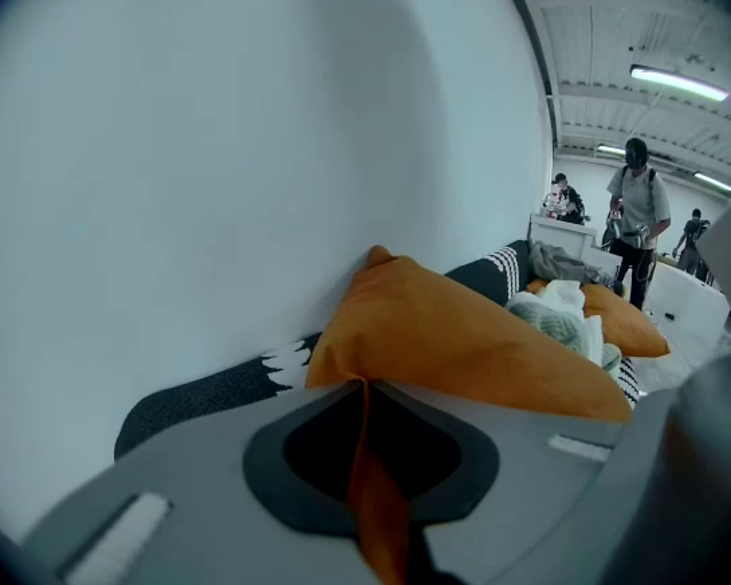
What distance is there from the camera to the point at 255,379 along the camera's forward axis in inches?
6.28

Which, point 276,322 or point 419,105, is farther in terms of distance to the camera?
point 419,105

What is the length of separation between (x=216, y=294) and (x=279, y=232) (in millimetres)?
76

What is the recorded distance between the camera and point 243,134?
0.392ft

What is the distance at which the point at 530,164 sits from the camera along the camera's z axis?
883 millimetres

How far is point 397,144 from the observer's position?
0.738 ft

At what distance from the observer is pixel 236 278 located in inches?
6.10

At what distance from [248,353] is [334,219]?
0.16 metres

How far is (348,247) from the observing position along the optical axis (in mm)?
226

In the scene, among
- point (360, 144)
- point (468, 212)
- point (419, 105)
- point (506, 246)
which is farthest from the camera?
point (506, 246)

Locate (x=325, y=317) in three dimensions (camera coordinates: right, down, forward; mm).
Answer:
(-47, 29, 232)

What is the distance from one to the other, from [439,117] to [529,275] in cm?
88.8

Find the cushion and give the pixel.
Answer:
(472, 340)

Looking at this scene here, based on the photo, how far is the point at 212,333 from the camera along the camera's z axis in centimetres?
15.2

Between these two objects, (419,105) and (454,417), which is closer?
(454,417)

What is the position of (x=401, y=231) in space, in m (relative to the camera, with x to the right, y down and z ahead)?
(0.052, -0.088, 0.280)

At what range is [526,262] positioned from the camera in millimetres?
777

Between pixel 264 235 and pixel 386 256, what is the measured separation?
0.15 meters
